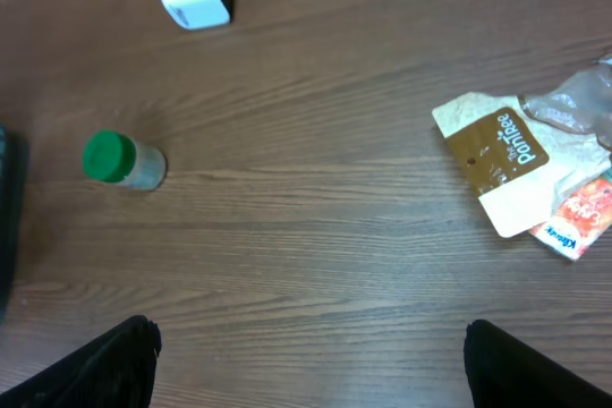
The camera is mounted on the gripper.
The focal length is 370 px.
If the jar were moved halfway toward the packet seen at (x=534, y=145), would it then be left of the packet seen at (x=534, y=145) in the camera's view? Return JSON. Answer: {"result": "yes"}
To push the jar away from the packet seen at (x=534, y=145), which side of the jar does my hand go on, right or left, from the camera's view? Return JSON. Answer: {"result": "right"}
